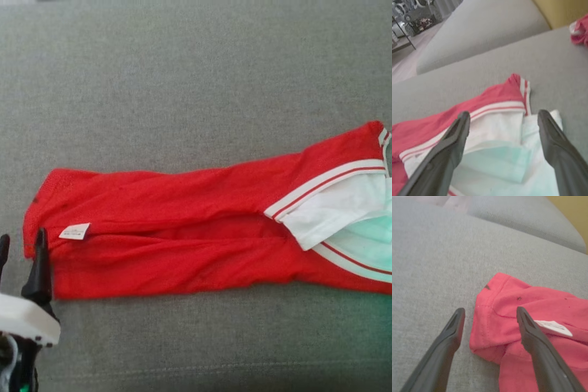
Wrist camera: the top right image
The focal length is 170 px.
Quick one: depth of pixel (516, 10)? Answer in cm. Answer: Roughly 69.1 cm from the viewpoint.
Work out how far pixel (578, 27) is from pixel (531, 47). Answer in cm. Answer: Close to 11.9 cm.
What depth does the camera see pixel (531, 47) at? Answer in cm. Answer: The camera is 34.6 cm from pixel (531, 47).
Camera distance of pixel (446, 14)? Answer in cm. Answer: 362.9 cm or so.
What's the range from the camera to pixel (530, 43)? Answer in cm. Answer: Somewhere near 36.6 cm.
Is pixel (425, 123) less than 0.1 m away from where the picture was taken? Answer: no
